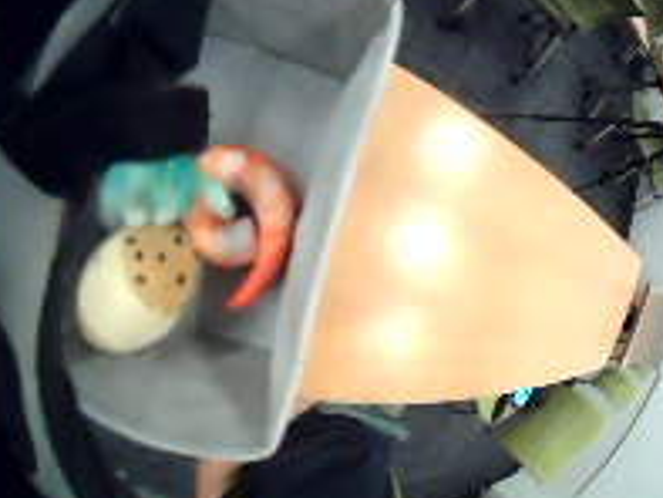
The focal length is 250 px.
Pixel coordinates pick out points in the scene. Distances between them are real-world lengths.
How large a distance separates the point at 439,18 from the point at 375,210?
1.449 meters

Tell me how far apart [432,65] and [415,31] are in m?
0.217

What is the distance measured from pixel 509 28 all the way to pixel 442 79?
68.6 centimetres

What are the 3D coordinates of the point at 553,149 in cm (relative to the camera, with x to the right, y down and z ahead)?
(138.6, -64.5, 114.1)

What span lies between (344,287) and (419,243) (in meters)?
0.113

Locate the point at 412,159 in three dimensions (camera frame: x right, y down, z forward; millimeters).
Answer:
(102, -118, 309)

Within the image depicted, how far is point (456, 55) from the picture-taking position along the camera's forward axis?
1013mm

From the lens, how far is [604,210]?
4.040 feet

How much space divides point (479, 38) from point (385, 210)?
150.5 centimetres

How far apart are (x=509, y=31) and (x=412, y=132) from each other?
5.280 ft

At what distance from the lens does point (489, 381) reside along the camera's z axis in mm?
378

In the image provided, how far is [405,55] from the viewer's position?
102.8 centimetres

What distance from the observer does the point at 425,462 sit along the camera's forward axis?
1.487 meters

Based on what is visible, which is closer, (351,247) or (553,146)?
(351,247)

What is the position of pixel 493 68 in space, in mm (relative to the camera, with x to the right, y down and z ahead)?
(840, -1014, 1005)

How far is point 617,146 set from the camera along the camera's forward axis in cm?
105.9

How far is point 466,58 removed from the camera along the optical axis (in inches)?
39.87

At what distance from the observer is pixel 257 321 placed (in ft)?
1.022

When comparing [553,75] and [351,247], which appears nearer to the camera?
[351,247]

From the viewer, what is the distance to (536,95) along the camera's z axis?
1039 millimetres

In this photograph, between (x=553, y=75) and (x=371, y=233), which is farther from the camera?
(x=553, y=75)
